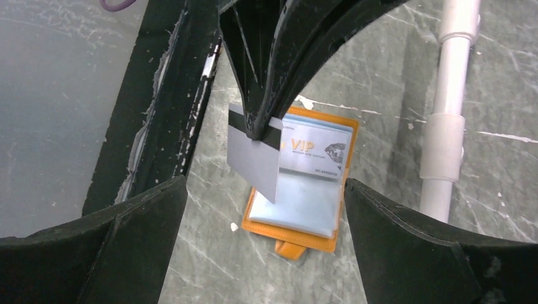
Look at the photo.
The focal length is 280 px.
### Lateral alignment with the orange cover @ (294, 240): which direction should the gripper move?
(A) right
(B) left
(A) right

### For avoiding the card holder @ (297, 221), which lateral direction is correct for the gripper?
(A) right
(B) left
(B) left

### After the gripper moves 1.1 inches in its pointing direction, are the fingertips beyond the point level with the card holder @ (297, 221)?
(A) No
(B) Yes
(A) No

